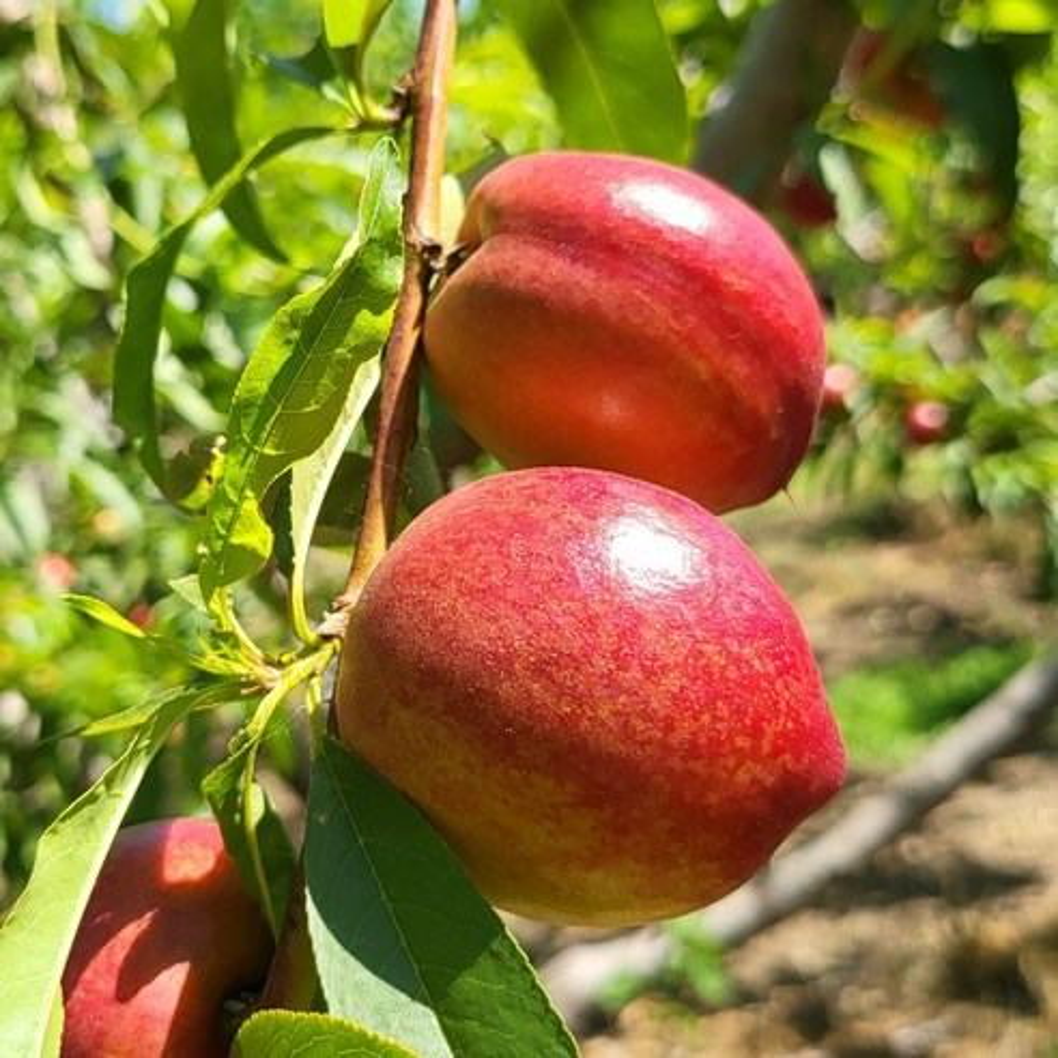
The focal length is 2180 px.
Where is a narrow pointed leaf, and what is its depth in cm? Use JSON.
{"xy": [304, 377], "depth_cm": 31.8}
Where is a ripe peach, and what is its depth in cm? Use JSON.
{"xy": [590, 695], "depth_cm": 30.0}
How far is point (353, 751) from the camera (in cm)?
32.2
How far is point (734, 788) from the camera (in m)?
0.305
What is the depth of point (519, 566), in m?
0.311
